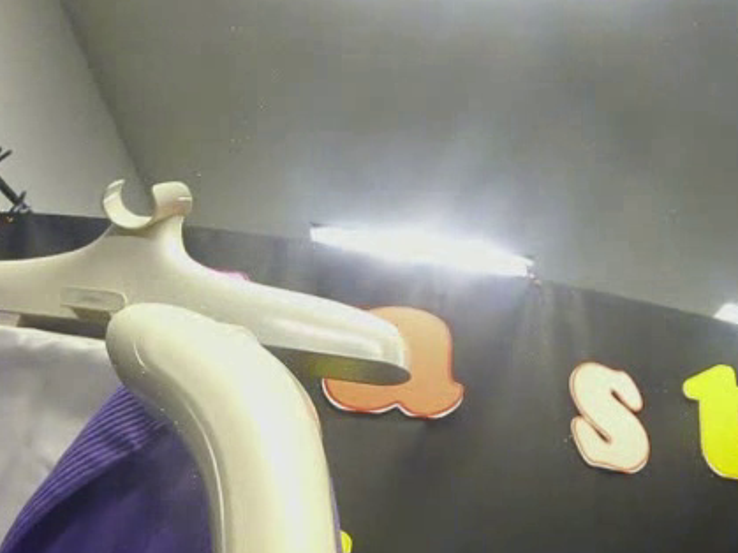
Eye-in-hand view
Distance of pixel (76, 425) relative to the white inner garment at pixel (20, 432) (metres)?
0.04 meters
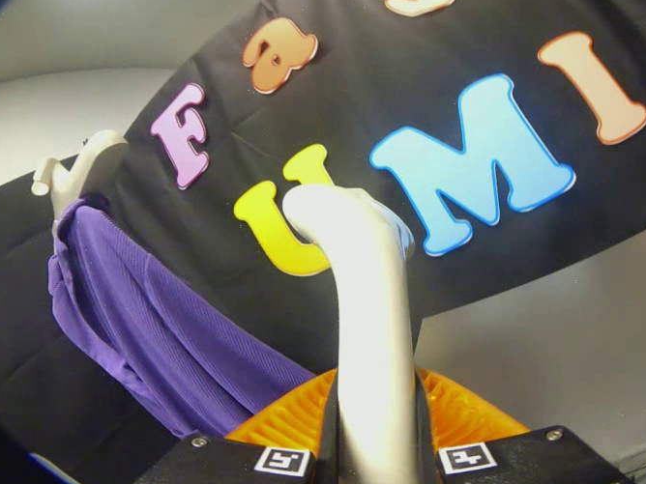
Distance of the black cloth wall at pixel (363, 115) relative to the pale garment steamer at pixel (372, 308) (metres)?
0.62 meters
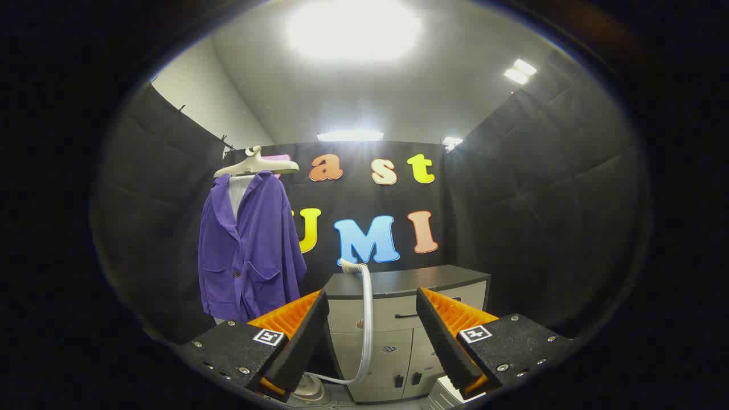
Distance of pixel (349, 120) relative to the bench at pixel (410, 282) (metres)?
2.90 meters
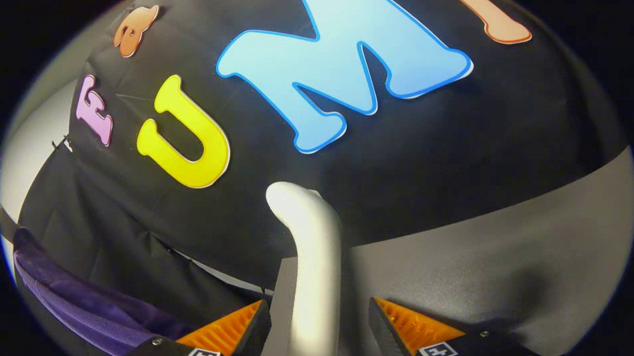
Distance of pixel (422, 100) relative to pixel (462, 286) (metres)?
0.31 meters
